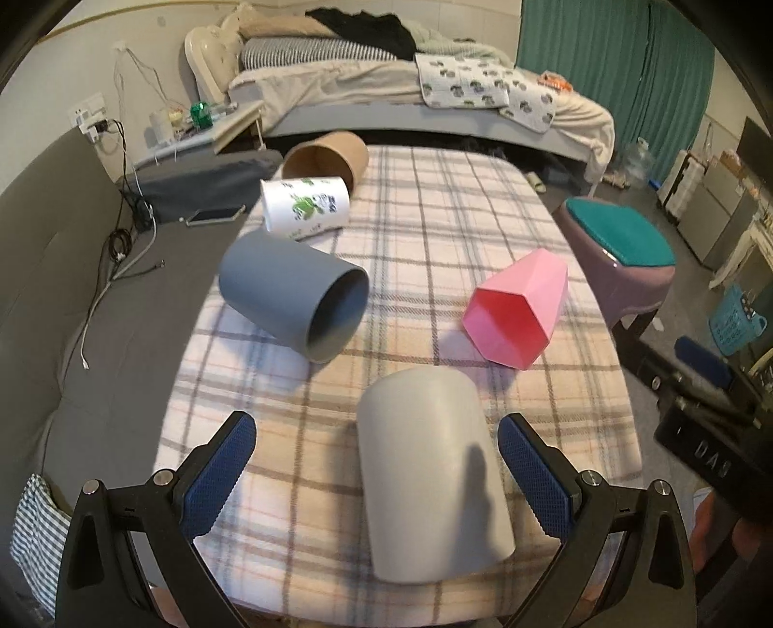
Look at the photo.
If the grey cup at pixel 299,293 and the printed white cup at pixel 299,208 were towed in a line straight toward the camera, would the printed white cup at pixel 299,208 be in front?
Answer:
no
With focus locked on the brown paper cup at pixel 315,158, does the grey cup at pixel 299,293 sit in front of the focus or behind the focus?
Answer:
in front of the focus
